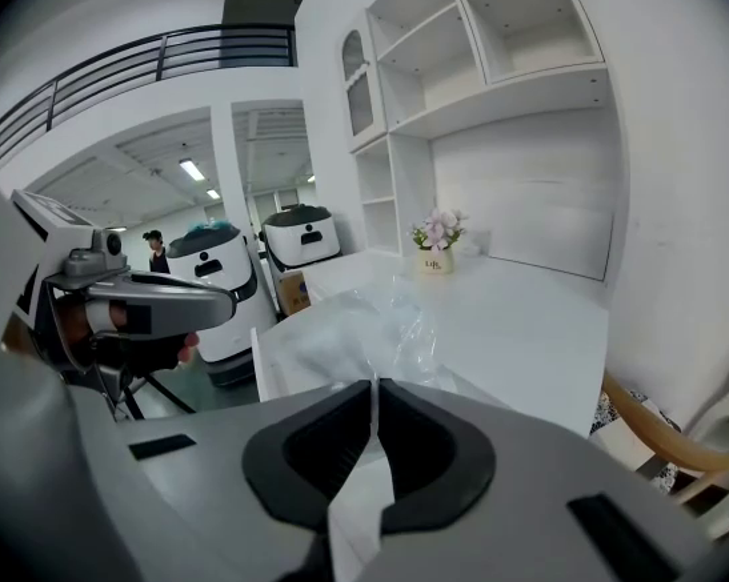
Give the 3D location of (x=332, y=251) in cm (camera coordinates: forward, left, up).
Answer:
(157.1, 25.6, 31.7)

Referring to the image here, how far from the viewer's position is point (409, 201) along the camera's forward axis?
76.1cm

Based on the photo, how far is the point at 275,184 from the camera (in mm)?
3332

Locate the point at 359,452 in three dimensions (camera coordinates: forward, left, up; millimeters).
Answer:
(90, 4, -84)

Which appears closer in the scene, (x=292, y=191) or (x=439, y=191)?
(x=439, y=191)

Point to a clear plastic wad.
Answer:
(347,326)

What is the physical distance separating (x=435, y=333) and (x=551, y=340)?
205 mm

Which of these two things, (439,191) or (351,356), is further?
(439,191)

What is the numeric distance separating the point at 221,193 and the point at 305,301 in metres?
1.500

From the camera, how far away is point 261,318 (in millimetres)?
1356

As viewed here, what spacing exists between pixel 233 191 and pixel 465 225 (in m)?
2.076

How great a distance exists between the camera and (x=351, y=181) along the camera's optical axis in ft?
4.645

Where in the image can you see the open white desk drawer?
[261,354]

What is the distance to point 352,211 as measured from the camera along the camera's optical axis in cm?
154.4

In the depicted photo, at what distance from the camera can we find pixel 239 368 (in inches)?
46.97

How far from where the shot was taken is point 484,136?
0.536 metres

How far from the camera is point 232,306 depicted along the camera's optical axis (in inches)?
5.51

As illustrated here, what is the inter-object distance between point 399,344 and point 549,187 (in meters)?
0.717

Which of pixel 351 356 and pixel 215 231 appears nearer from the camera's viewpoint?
pixel 351 356
